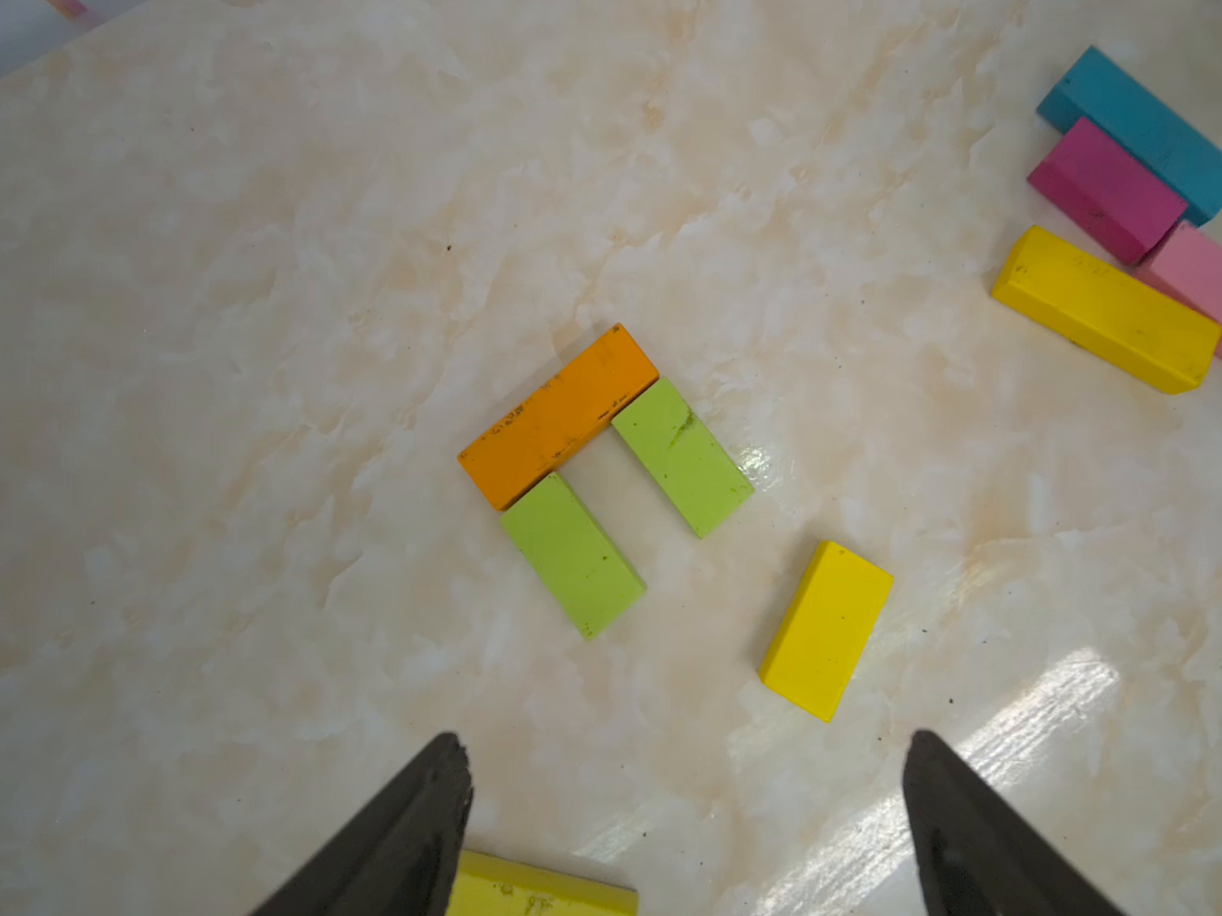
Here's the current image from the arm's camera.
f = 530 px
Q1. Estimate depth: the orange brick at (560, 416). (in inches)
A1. around 8.8 in

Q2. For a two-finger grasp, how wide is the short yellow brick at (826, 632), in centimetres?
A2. around 3.3 cm

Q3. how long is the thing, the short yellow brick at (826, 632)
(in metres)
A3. around 0.060 m

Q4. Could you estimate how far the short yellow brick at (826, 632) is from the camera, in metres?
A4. around 0.211 m

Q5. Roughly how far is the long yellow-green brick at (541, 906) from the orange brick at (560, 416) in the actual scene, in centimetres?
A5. around 17.5 cm

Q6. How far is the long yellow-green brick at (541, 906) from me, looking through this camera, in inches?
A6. around 7.8 in

